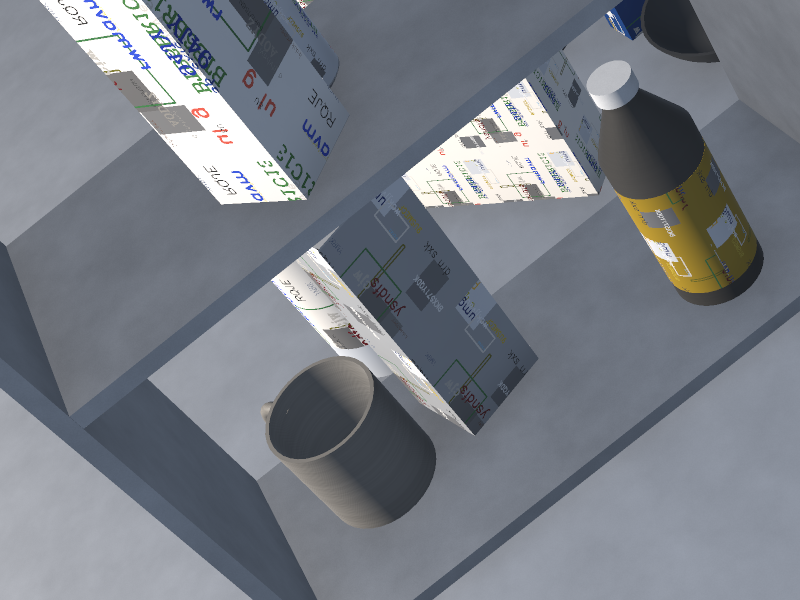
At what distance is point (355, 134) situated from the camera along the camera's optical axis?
844 mm

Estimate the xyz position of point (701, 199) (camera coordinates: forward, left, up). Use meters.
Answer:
(0.964, -0.196, 0.065)

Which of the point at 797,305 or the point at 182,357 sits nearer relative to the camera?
the point at 797,305

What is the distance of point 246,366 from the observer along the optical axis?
1.268m

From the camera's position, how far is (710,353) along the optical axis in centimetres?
100.7

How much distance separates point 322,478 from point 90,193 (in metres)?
0.250

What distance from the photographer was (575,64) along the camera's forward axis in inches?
50.96

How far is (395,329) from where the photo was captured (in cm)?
98.9

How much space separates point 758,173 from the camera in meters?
1.087

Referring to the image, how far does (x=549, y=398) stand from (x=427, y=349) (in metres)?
0.104

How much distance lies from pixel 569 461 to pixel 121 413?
30.5 cm

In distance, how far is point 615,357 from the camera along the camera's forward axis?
1.048m

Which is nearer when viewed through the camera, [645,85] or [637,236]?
[637,236]

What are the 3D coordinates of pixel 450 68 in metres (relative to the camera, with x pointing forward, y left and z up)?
(0.837, -0.029, 0.131)

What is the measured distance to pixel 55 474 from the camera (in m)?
1.310

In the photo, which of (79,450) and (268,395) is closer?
(79,450)

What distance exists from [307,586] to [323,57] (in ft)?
1.279
